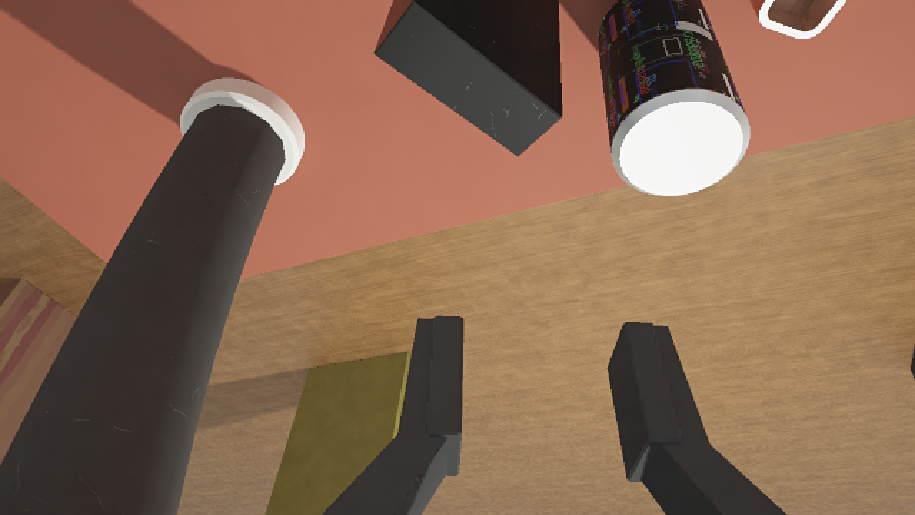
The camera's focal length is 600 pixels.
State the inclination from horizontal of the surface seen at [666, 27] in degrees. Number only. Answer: 90
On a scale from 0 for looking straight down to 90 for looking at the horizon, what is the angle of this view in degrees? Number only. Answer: 48
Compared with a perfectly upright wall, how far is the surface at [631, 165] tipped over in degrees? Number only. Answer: 89
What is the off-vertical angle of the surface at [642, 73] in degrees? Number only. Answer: 0
